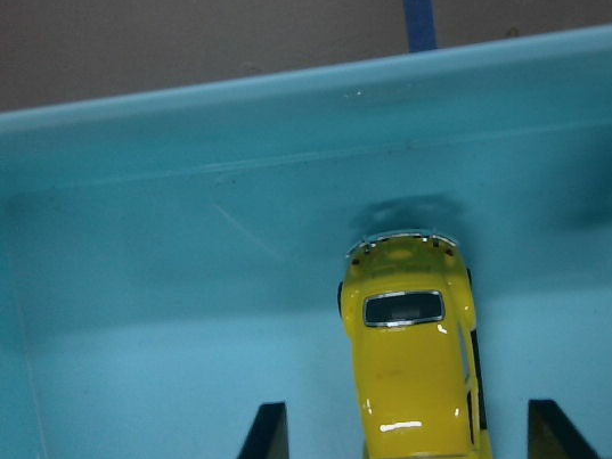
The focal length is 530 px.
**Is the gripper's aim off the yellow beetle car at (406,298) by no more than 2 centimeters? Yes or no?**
No

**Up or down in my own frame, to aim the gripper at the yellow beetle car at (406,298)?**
Up

